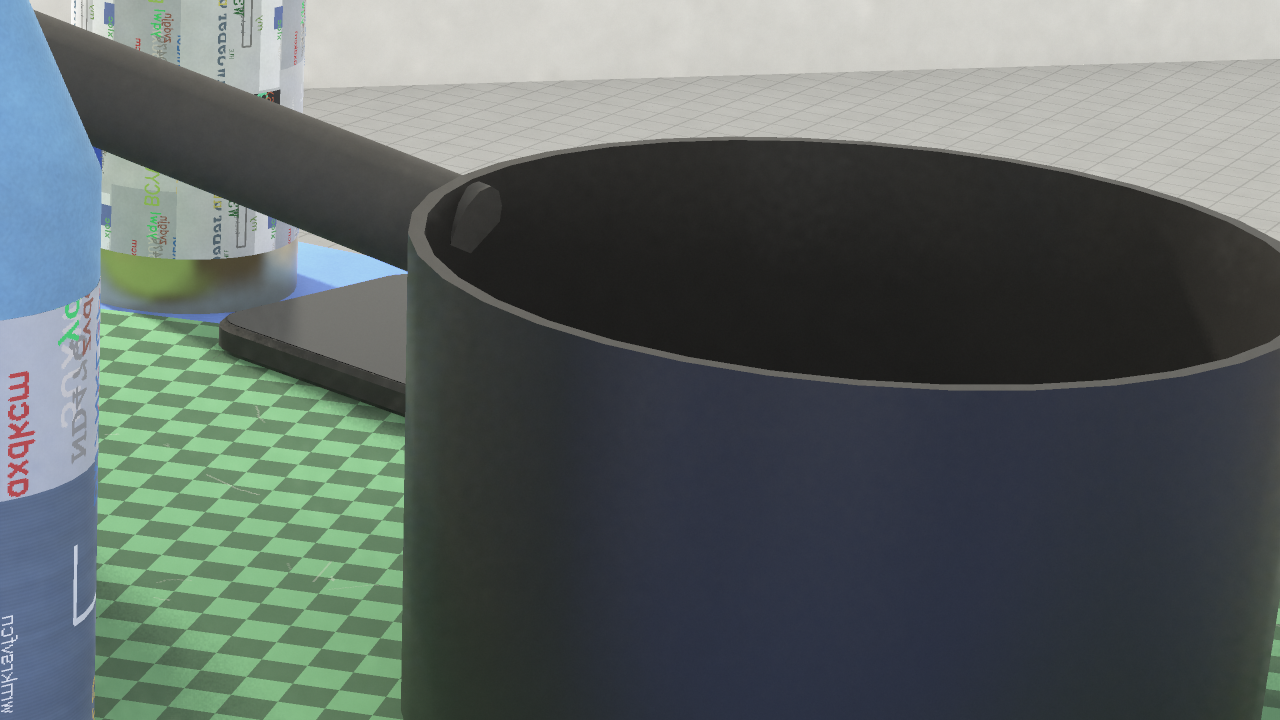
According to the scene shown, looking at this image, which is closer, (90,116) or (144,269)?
(90,116)

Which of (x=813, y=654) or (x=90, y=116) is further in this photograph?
(x=90, y=116)

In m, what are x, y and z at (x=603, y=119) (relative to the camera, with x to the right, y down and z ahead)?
(-0.044, -0.290, 4.129)

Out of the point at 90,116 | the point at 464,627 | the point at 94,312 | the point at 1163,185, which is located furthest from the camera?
the point at 1163,185

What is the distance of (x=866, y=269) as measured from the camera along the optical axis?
2.375ft

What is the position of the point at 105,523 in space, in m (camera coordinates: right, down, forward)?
(-0.116, 0.036, 0.745)

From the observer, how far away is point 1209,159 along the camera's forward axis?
13.533 feet

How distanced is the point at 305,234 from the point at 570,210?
288.1cm

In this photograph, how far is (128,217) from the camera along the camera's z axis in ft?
2.943

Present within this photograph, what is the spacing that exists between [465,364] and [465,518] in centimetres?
2.8

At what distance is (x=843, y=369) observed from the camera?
73.0 cm

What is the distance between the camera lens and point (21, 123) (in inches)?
20.70

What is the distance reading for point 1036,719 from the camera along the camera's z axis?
58.3 cm

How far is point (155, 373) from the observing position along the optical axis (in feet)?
2.778

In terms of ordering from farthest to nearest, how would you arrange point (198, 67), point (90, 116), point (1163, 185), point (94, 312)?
point (1163, 185) > point (198, 67) > point (90, 116) > point (94, 312)

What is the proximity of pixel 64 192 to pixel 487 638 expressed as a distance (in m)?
0.124

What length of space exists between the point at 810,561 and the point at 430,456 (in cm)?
8.4

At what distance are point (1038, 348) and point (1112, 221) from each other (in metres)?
0.033

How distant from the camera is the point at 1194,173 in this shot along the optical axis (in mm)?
4052

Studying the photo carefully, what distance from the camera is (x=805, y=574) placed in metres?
0.570

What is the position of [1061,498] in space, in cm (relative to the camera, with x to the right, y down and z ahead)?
(7.0, 2.3, 57.0)

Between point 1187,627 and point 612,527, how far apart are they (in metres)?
0.103

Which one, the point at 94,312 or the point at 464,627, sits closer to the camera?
the point at 94,312
